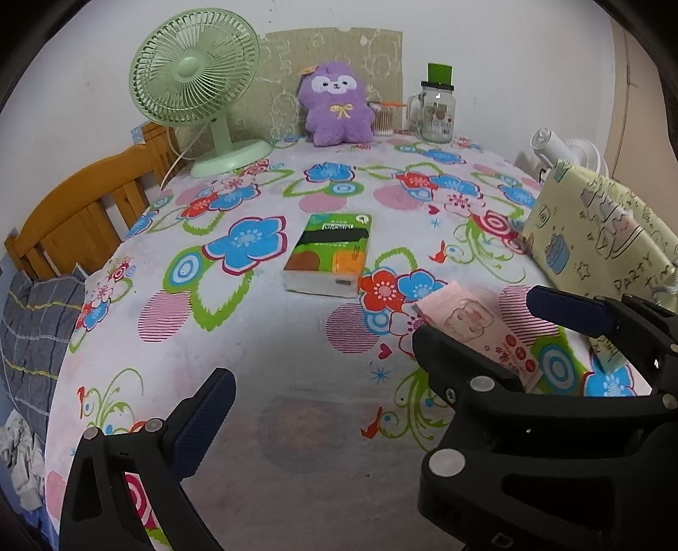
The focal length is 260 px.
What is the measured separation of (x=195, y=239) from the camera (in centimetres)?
24.9

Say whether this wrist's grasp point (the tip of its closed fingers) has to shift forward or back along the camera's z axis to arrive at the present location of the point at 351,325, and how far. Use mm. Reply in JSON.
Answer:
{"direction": "forward", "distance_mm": 36}

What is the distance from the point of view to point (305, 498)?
97mm

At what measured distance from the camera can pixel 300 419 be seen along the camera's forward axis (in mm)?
126

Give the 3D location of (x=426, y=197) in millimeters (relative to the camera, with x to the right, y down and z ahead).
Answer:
(100, -117, 281)

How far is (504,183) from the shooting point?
32.6 cm

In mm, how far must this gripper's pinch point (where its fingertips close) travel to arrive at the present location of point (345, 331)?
36

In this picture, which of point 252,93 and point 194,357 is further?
point 252,93

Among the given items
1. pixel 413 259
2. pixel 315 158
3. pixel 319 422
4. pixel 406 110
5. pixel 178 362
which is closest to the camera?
pixel 319 422

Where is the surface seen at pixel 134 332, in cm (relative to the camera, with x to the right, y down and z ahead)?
(-17.4, 3.0, 16.7)

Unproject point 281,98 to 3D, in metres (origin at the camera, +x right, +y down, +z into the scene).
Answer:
(-0.139, -0.453, 0.459)

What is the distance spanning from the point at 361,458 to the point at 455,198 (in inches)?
11.37

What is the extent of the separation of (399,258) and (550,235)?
5.59 inches

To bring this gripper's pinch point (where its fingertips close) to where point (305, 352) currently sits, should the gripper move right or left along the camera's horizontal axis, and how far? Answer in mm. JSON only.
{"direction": "left", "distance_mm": 22}

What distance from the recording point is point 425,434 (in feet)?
0.38

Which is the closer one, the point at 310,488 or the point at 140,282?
the point at 310,488

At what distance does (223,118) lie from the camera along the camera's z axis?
0.38 metres

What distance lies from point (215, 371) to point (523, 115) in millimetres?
984

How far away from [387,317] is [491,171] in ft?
1.23

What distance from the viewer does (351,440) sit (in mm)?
118

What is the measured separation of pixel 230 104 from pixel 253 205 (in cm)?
21.8

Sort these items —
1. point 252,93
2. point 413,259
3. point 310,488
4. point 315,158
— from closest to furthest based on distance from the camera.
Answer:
point 310,488 → point 413,259 → point 315,158 → point 252,93

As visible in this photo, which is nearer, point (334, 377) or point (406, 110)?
point (334, 377)

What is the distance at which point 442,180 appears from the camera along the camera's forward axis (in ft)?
1.04

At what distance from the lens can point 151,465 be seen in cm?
4.6

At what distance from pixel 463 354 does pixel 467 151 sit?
0.54 metres

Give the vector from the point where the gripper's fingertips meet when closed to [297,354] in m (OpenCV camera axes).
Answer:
(-0.027, 0.000, 0.023)
